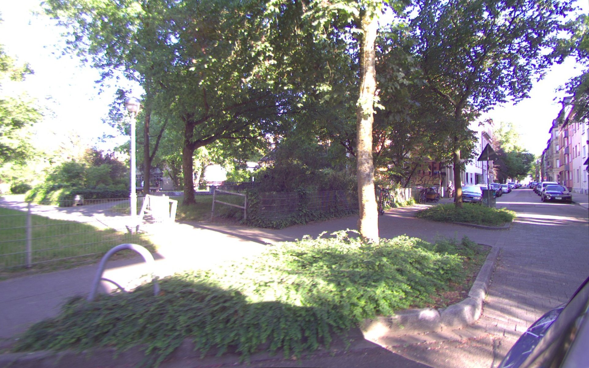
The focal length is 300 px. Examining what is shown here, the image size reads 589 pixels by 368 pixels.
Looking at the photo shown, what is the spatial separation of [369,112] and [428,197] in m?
20.6

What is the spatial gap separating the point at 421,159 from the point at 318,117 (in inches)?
555

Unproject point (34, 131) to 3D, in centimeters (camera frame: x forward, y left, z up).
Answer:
(3830, 3218, 596)

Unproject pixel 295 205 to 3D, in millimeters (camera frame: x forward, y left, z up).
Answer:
(11431, -195, -895)

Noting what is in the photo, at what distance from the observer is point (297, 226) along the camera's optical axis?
33.9 feet

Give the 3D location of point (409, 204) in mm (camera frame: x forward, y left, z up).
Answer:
(19975, -7793, -1521)

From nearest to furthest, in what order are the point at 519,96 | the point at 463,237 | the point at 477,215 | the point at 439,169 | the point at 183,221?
the point at 463,237 < the point at 477,215 < the point at 183,221 < the point at 519,96 < the point at 439,169

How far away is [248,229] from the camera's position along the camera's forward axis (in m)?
9.53

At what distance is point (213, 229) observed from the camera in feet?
31.8

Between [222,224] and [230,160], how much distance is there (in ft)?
45.7

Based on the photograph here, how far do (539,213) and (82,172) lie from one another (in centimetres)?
3112

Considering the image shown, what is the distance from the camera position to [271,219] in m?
10.1

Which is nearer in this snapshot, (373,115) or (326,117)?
(373,115)

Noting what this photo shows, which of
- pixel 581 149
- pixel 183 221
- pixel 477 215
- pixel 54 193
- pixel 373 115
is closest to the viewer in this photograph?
pixel 373 115

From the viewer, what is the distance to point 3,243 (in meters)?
6.77

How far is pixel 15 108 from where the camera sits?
12.0m

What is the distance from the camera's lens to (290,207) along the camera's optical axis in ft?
37.8

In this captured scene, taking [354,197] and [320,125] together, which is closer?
[354,197]

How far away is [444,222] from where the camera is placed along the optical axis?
35.7ft

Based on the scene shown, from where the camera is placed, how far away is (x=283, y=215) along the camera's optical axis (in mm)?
11053

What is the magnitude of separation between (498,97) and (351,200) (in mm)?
6894

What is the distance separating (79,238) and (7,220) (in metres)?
7.57

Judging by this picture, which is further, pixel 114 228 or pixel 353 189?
pixel 353 189
